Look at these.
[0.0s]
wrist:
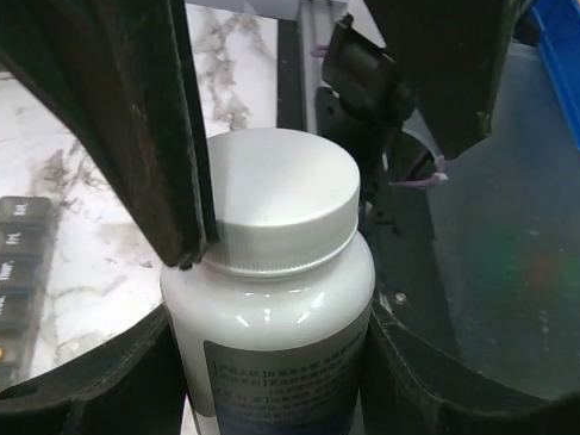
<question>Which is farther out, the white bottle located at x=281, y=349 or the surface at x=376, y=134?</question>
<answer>surface at x=376, y=134</answer>
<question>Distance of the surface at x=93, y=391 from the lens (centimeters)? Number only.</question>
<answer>7.6</answer>
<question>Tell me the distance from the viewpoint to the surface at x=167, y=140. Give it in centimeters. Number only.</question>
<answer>6.5</answer>
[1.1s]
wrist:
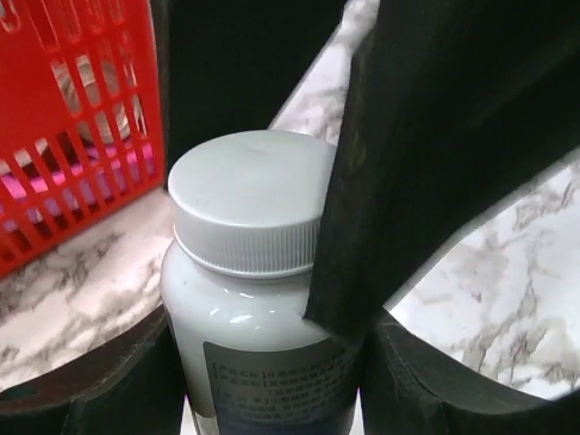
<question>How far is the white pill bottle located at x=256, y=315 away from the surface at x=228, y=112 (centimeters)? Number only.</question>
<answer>5.3</answer>
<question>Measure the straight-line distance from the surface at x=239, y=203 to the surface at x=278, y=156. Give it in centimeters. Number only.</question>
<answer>1.8</answer>
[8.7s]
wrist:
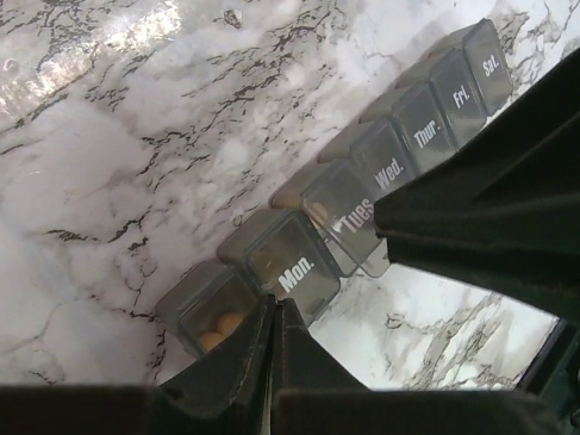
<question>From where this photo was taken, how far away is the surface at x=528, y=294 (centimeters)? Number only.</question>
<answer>11.6</answer>
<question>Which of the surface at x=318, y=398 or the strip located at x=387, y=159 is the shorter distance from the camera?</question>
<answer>surface at x=318, y=398</answer>
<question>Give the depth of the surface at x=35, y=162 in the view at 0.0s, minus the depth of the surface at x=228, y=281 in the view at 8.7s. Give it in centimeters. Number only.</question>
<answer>28.6</answer>
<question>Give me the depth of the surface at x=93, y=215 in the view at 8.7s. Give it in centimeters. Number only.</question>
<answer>14.1</answer>
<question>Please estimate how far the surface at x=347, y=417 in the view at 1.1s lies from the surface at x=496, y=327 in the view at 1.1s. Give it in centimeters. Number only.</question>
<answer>26.5</answer>
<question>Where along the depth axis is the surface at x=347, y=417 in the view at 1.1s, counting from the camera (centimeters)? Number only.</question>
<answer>12.1</answer>
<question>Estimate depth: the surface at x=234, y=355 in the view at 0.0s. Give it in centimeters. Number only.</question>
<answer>9.2</answer>
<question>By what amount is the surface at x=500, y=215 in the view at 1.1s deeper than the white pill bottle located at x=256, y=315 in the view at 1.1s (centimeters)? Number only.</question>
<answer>32.2</answer>
